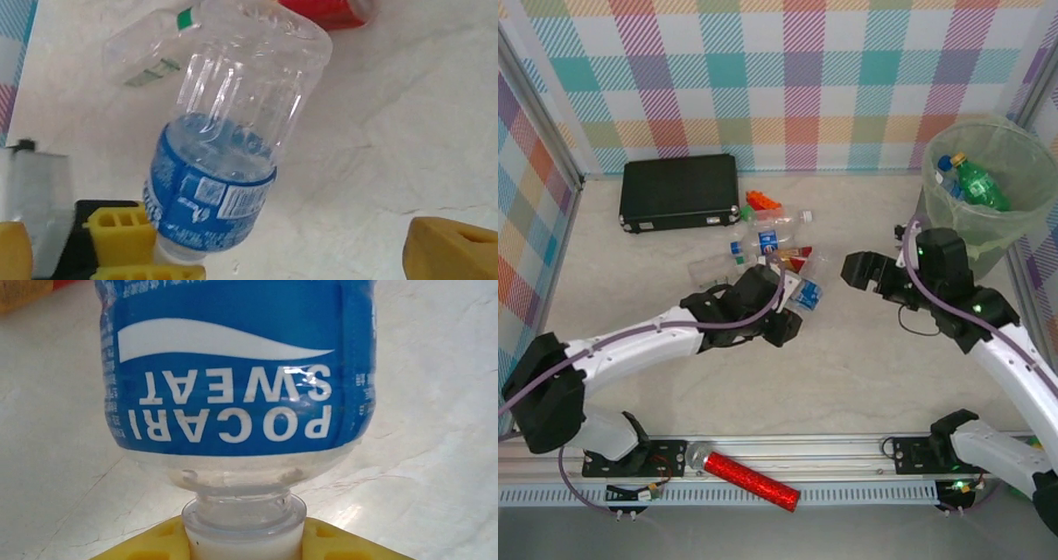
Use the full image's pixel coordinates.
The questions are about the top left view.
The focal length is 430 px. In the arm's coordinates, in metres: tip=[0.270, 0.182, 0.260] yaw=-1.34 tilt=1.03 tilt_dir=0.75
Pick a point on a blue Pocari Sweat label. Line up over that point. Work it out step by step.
Blue Pocari Sweat label: at (208, 204)
Spot straight below the gripper: (463, 246)
Gap right in the picture ≈ -0.070 m
Gap up in the picture ≈ 0.018 m
Picture right, in the arm's axes = (cos(yaw), sin(yaw)) = (cos(-1.34), sin(-1.34)) = (0.229, -0.973)
Picture up, in the arm's axes = (-sin(yaw), cos(yaw)) = (0.973, 0.229)
Move = gap right · picture right + gap up · picture up = -0.070 · (0.229, -0.973) + 0.018 · (0.973, 0.229) = (0.001, 0.072) m
Target = tip + move = (0.270, 0.182) + (0.001, 0.072) = (0.271, 0.254) m
Distance to move = √(0.001² + 0.072²) = 0.072 m
Lined up before the move (within 0.02 m)? 0.072 ≥ 0.02, so no
